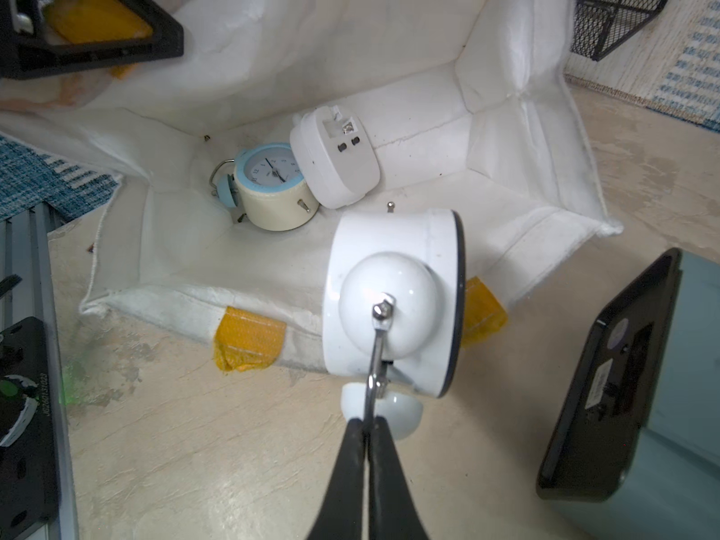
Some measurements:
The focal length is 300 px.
Operator: Measure the white round twin-bell alarm clock at (390, 285) to the spot at pixel (644, 182), straight line. (in centimeters) Round it. Digits only.
Robot: 39
Operator: Under 5.7 cm from the camera, the white round twin-bell alarm clock at (390, 285)? Reply YES or NO.
Robot: NO
Operator: I need to know which of the spot at pixel (628, 118) and the spot at pixel (224, 186) is farther from the camera.
Robot: spot at pixel (628, 118)
